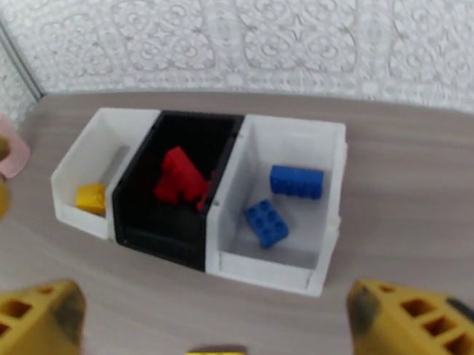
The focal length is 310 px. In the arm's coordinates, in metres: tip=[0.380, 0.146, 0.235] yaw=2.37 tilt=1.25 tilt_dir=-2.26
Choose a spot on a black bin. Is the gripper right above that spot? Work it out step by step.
Black bin: at (149, 233)
Where the gripper would land: (276, 352)
Gap right in the image ≈ -0.124 m
Gap up in the image ≈ 0.132 m
Image right, in the arm's axes = (cos(yaw), sin(yaw)) = (cos(2.37), sin(2.37)) = (-0.717, 0.697)
Image up, in the arm's axes = (-sin(yaw), cos(yaw)) = (-0.697, -0.717)
Move = gap right · image right + gap up · image up = -0.124 · (-0.717, 0.697) + 0.132 · (-0.697, -0.717) = (-0.003, -0.181) m
Target = tip + move = (0.380, 0.146) + (-0.003, -0.181) = (0.377, -0.035) m
Length of the move = √((-0.003)² + (-0.181)²) = 0.181 m
Lined up (within 0.02 m)? 0.181 ≥ 0.02, so no
